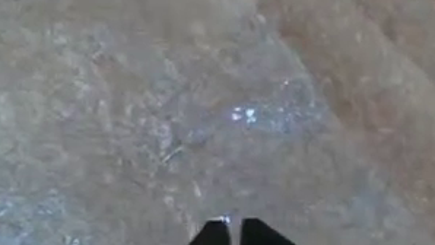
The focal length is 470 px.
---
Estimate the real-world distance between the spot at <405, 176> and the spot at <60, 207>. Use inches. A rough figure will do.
about 3 in

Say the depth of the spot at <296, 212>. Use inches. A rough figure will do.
about 4 in

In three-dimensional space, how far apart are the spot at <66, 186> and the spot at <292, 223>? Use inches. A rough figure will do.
about 2 in

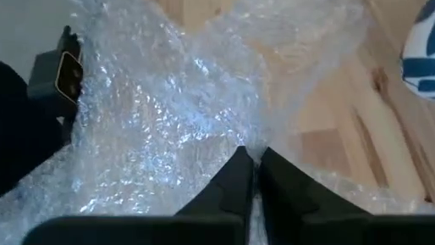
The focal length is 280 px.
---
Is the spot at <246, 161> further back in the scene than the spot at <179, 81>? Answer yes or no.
no

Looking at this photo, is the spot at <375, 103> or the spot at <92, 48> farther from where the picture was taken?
the spot at <92, 48>

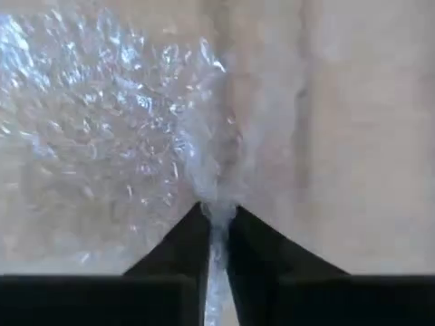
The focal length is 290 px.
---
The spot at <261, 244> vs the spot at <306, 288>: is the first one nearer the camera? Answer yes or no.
no

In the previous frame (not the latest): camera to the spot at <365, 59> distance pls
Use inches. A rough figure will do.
about 10 in

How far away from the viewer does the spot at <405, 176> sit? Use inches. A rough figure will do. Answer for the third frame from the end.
about 5 in

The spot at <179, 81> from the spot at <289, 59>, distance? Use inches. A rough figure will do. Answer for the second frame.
about 4 in

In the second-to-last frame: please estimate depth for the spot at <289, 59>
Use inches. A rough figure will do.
about 10 in

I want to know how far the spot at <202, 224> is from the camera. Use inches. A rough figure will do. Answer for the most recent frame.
about 3 in

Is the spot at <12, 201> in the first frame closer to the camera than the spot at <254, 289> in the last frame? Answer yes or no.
no

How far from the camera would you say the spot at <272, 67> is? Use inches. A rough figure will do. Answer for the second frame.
about 10 in

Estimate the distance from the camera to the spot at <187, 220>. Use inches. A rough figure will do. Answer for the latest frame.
about 3 in

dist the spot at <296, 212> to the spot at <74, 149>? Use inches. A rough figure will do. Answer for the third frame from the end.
about 2 in

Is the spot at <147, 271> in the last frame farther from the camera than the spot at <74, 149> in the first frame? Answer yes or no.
no

